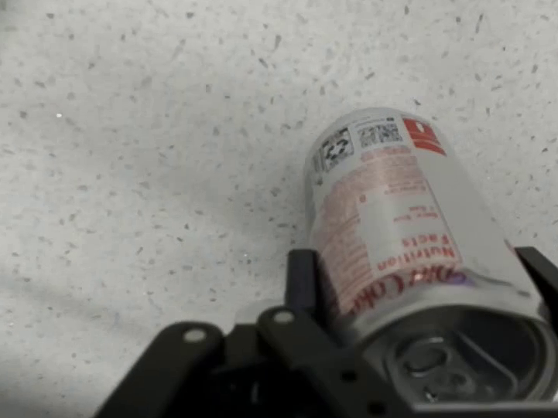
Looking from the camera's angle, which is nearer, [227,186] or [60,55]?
[60,55]

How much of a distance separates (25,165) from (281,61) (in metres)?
0.104

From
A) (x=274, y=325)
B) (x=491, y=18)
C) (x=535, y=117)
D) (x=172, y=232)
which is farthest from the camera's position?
(x=172, y=232)

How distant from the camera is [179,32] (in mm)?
193

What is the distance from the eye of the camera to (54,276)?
24.9 cm

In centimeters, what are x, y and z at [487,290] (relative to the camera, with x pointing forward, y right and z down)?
(12.6, 4.8, 1.9)

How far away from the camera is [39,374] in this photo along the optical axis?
0.283 metres

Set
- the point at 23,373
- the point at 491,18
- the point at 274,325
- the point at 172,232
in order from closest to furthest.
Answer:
1. the point at 274,325
2. the point at 491,18
3. the point at 172,232
4. the point at 23,373

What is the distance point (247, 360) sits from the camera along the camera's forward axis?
115 mm

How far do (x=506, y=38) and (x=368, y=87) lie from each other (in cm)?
5.1

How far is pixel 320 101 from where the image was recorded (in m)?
0.209

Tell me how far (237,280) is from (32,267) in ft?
0.285

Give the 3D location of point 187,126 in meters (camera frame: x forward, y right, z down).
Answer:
(0.212, -0.034, -0.031)

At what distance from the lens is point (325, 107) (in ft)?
0.688

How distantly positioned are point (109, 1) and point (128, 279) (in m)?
0.118

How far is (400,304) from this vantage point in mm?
126

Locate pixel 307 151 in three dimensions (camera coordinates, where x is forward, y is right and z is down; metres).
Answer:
(0.219, 0.011, -0.023)

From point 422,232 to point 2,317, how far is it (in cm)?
20.5

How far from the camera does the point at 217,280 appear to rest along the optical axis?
25.4 cm

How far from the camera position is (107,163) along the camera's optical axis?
0.220m

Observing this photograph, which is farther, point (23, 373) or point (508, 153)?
point (23, 373)

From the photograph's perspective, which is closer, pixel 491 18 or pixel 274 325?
pixel 274 325

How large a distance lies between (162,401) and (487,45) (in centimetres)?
16.6
